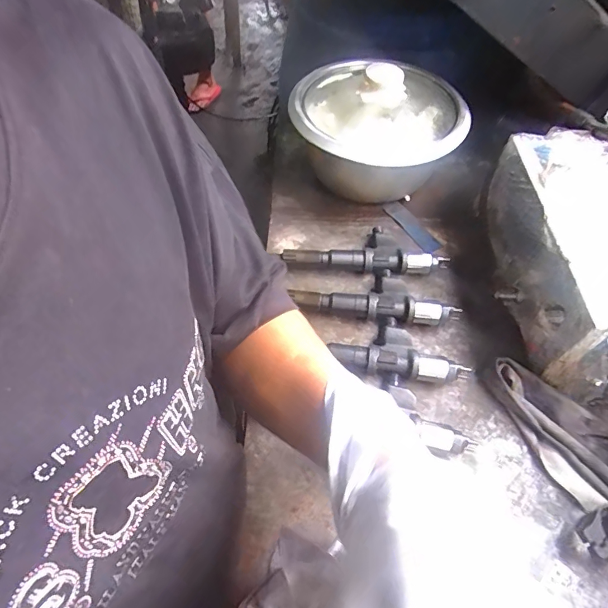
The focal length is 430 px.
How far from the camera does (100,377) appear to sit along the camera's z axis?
0.577 feet

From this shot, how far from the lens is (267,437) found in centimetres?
41.0

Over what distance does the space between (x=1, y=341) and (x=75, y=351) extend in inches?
1.03

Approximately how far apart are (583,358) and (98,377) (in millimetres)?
390

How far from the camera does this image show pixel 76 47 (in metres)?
0.18

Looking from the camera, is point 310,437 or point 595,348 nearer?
point 310,437

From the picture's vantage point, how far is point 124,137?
0.20m

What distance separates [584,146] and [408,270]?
0.22m

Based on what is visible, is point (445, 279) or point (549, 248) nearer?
point (549, 248)

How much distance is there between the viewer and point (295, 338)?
0.32 meters

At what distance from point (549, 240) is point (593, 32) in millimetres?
235

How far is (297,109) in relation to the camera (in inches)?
21.00

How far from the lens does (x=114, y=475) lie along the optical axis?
0.620 feet

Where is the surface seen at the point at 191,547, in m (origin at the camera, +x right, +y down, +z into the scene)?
(-0.066, 0.144, 0.256)

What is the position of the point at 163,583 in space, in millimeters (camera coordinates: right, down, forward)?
(-78, 155, 241)

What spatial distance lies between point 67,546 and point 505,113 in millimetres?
667

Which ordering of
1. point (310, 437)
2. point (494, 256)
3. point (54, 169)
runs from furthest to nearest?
point (494, 256)
point (310, 437)
point (54, 169)

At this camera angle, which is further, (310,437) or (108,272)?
(310,437)

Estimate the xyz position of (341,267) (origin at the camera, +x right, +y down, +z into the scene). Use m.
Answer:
(0.044, -0.042, 0.510)

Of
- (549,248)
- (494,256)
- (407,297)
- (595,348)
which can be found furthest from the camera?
(494,256)

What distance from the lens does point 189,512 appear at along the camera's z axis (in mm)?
247

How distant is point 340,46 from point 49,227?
33.20 inches

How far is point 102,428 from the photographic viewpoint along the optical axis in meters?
0.18
